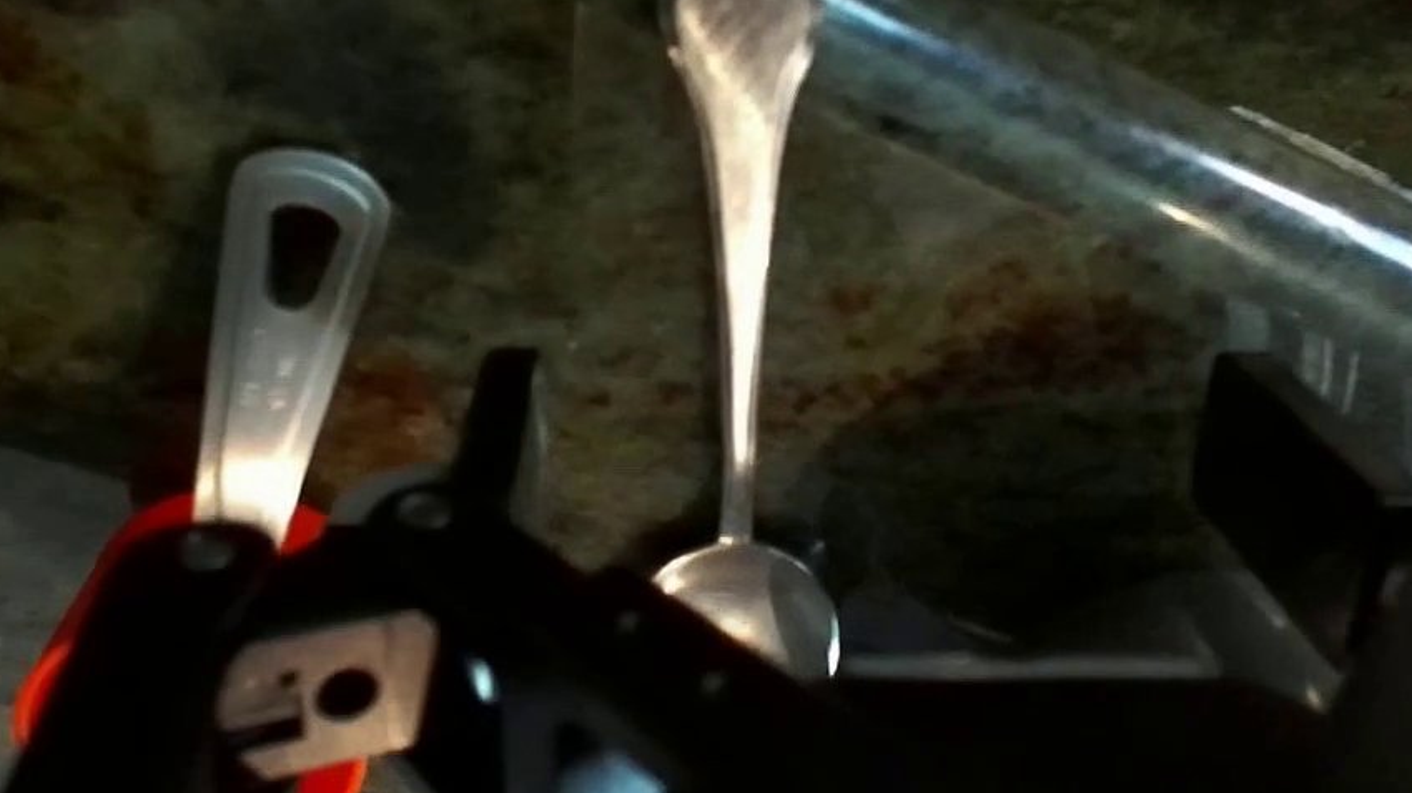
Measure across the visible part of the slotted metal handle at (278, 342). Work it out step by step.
Physical size ≈ 1.8 cm
Edges: (212, 323), (343, 362)
Size in pixels = sqrt((343 - 212)^2 + (362 - 323)^2) = 137 px
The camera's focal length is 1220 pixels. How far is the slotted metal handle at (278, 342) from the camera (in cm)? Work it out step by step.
Distance from the camera = focal length * physical size / size in pixels = 1220 * 1.8 / 137 = 16.0 cm
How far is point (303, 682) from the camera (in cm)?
11.2
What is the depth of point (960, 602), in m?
0.227
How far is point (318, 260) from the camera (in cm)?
16.3
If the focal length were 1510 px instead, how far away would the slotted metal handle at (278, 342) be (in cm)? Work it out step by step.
Distance from the camera = focal length * physical size / size in pixels = 1510 * 1.8 / 137 = 19.8 cm
